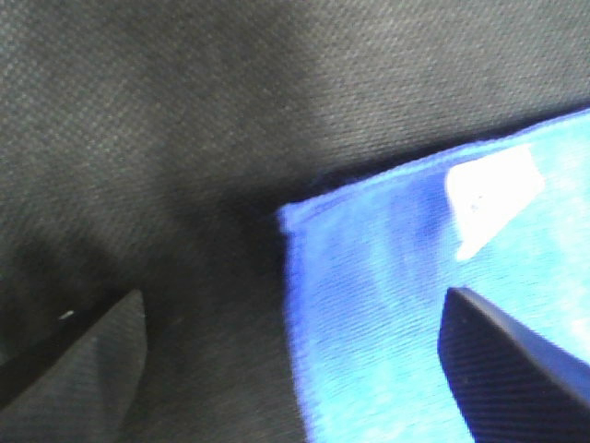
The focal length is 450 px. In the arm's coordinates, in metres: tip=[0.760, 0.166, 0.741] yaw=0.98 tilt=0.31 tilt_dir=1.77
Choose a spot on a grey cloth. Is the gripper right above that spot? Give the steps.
Grey cloth: at (164, 122)
Spot straight below the gripper: (287, 311)
Error right in the picture ≈ -0.032 m
Error up in the picture ≈ 0.051 m
Picture right, in the arm's axes = (cos(yaw), sin(yaw)) = (cos(0.98), sin(0.98)) = (0.557, 0.830)
Picture up, in the arm's axes = (-sin(yaw), cos(yaw)) = (-0.830, 0.557)
Move = error right × picture right + error up × picture up = -0.032 × (0.557, 0.830) + 0.051 × (-0.830, 0.557) = (-0.060, 0.002) m
Goal = tip + move = (0.760, 0.166) + (-0.060, 0.002) = (0.700, 0.168) m
Distance to move = √((-0.060)² + 0.002²) = 0.060 m
Lined up (within 0.02 m)? 0.060 ≥ 0.02, so no
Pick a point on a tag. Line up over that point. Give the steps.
Tag: at (490, 188)
Spot straight below the gripper: (287, 311)
Error right in the picture ≈ 0.060 m
Error up in the picture ≈ 0.034 m
Picture right, in the arm's axes = (cos(yaw), sin(yaw)) = (cos(0.98), sin(0.98)) = (0.557, 0.830)
Picture up, in the arm's axes = (-sin(yaw), cos(yaw)) = (-0.830, 0.557)
Move = error right × picture right + error up × picture up = 0.060 × (0.557, 0.830) + 0.034 × (-0.830, 0.557) = (0.005, 0.069) m
Goal = tip + move = (0.760, 0.166) + (0.005, 0.069) = (0.765, 0.235) m
Distance to move = √(0.005² + 0.069²) = 0.069 m
Already lined up (within 0.02 m)? 0.069 ≥ 0.02, so no
